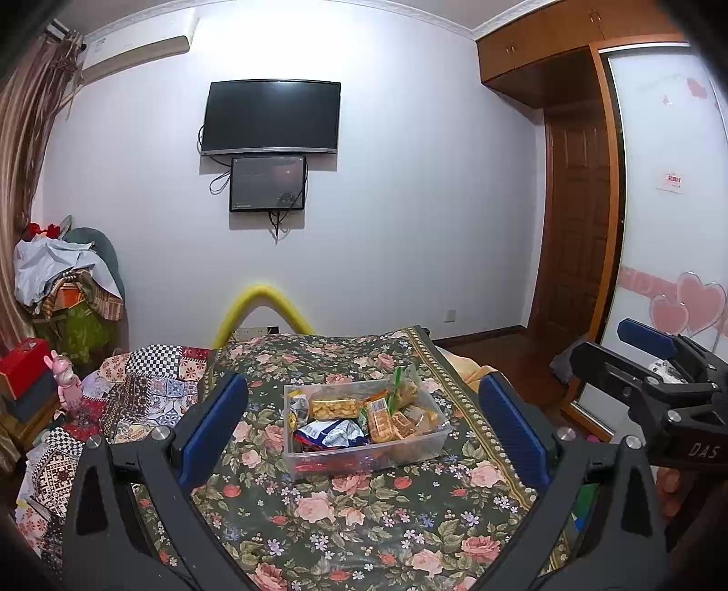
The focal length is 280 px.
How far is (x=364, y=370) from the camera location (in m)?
0.700

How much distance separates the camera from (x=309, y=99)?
3.972 ft

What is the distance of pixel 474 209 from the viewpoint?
5.869 ft

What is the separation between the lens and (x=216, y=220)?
1.319 m

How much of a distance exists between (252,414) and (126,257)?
55.89 inches

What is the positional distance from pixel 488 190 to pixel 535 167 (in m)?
0.650

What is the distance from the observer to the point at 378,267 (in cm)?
169.0

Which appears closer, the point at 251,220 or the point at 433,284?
the point at 251,220

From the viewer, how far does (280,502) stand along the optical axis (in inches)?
12.37

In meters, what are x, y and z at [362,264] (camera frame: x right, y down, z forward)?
(-0.012, -0.172, 1.654)

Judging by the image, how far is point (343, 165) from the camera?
144.6cm

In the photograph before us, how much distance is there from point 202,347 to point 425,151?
71.95 inches

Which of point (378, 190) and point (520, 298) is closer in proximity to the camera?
point (378, 190)

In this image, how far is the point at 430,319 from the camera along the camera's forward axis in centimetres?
194.0

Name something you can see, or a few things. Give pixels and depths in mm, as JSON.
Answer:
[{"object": "smaller screen", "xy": [267, 182], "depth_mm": 1282}, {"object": "floral bedspread", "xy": [364, 514], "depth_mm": 295}]

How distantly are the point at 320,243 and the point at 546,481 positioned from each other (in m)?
1.552

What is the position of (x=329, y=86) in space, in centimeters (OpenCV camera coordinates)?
(-19.2, -113.3, 121.5)

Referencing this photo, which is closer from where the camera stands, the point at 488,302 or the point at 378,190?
the point at 378,190
